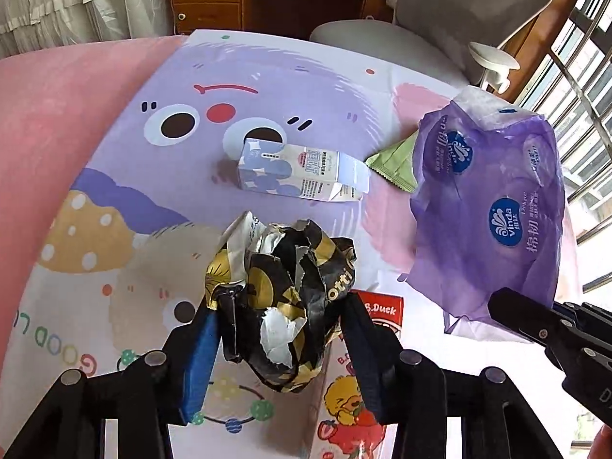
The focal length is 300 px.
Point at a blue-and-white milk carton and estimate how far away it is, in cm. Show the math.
Position in the image: (297, 175)
Edges: (237, 161), (368, 183)
Span in pixels = √((368 − 237)² + (183 − 161)²) = 133 px
True span ≈ 10.9 cm
Distance = focal length × true span ÷ span in pixels = 300 × 10.9 ÷ 133 = 24.6 cm
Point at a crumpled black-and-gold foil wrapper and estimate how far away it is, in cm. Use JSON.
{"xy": [282, 293], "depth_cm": 9.9}
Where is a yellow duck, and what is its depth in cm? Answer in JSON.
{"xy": [345, 424], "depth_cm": 14.7}
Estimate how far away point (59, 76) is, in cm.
54.2
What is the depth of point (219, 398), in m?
0.184
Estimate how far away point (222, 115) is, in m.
0.295
